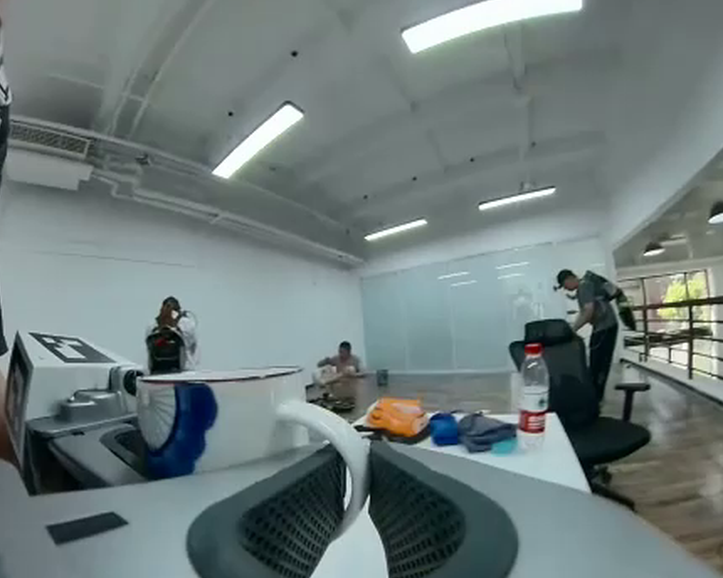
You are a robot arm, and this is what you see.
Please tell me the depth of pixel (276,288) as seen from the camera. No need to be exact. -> About 445 cm.
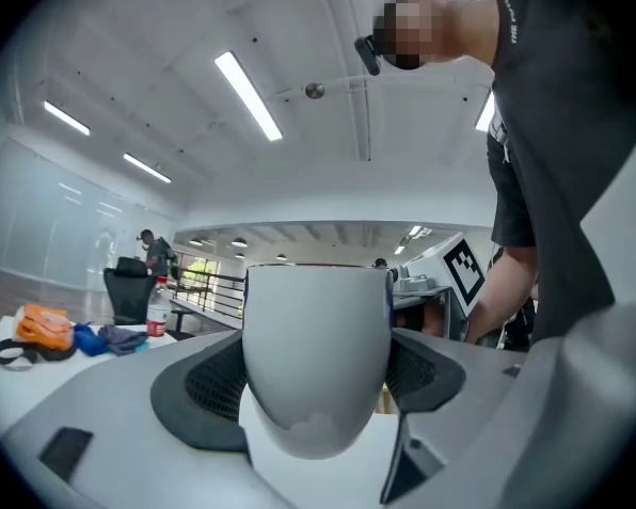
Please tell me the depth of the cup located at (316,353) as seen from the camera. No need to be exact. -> About 5 cm.
